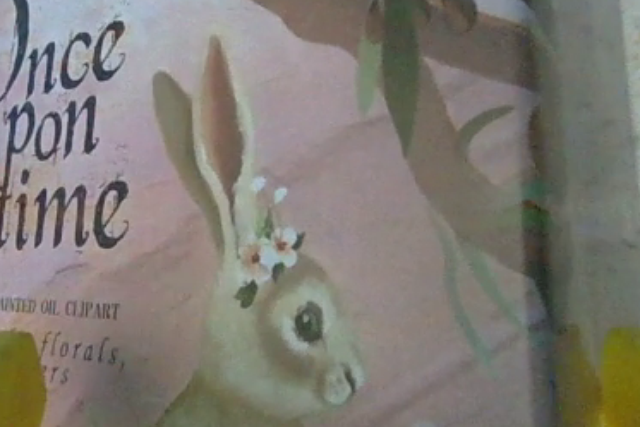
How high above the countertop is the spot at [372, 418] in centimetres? 8.2 cm
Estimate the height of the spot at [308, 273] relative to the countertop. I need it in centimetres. 8.3 cm
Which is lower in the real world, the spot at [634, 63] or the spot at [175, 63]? the spot at [634, 63]
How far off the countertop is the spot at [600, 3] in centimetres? 0.0 cm
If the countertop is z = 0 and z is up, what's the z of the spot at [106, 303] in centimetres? 8.5 cm
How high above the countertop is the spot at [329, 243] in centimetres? 8.2 cm
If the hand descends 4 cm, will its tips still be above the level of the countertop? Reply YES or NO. YES
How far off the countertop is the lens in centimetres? 15.5 cm
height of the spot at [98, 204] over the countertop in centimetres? 8.5 cm
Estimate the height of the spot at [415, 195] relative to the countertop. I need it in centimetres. 8.1 cm
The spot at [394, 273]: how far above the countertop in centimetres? 8.1 cm
